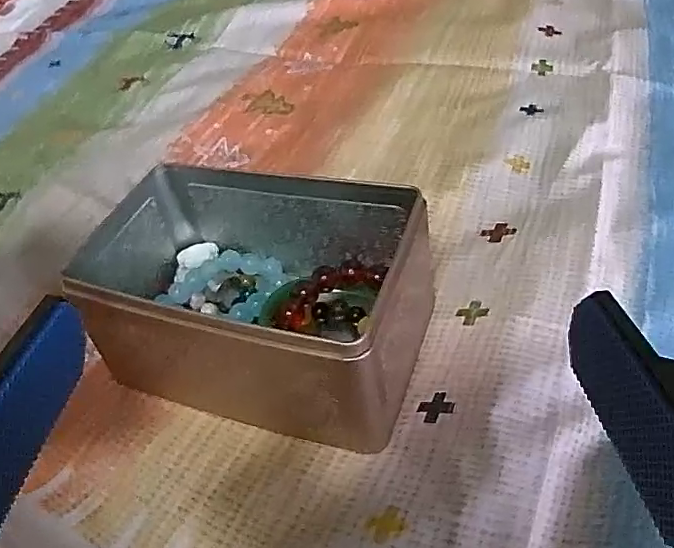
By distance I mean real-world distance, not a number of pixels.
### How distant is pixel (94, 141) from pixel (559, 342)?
Close to 35.4 centimeters.

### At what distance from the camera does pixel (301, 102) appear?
43.9 centimeters from the camera.

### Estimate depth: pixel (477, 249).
Pixel (477, 249) sits about 31.7 centimeters away.

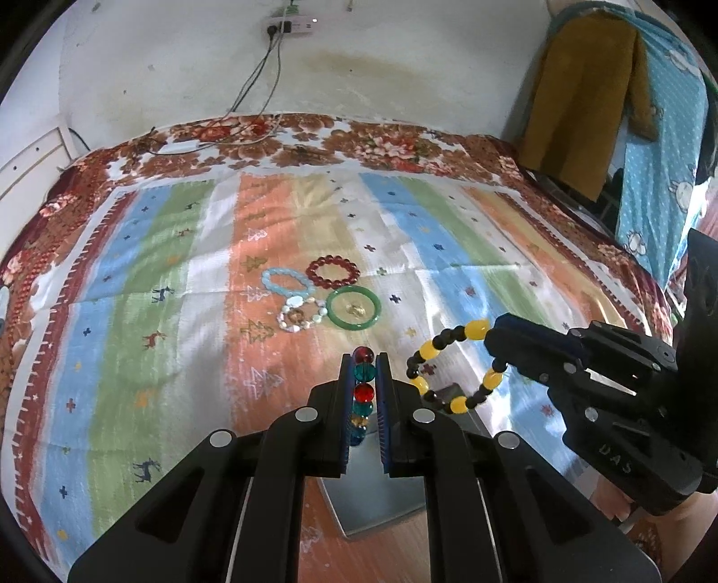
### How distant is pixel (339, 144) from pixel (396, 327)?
Close to 70.8 centimeters.

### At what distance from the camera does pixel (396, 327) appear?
35.6 centimeters from the camera.

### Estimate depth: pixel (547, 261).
Pixel (547, 261) sits about 58.3 centimeters away.

